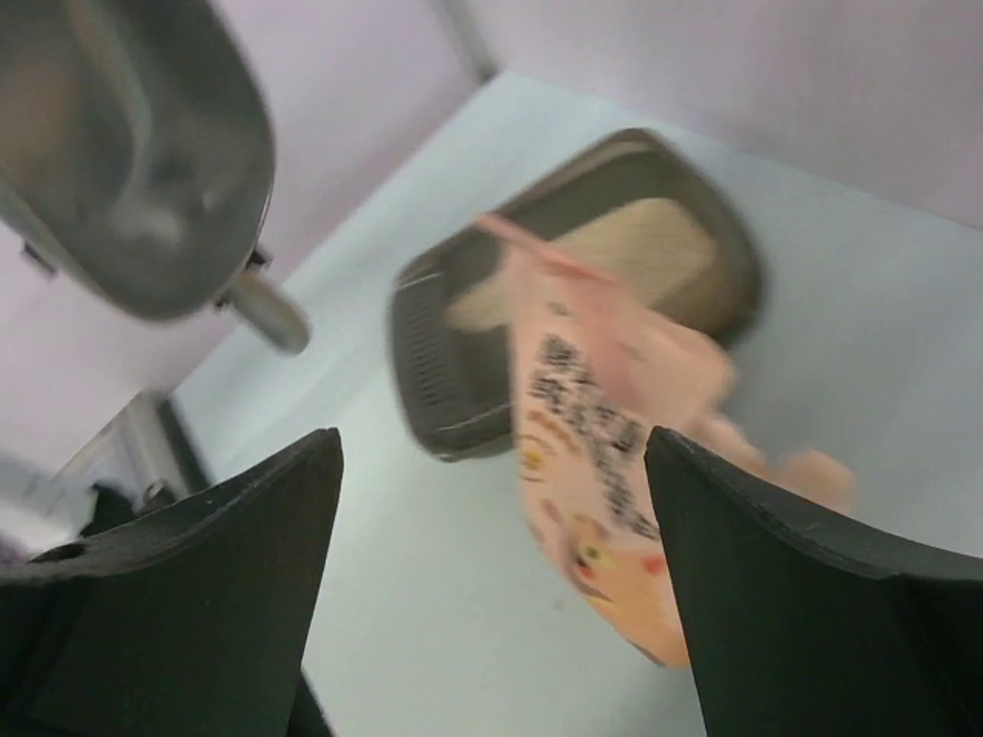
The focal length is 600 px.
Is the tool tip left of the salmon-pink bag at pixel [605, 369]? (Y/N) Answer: Y
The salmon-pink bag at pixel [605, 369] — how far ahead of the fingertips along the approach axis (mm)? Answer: 143 millimetres
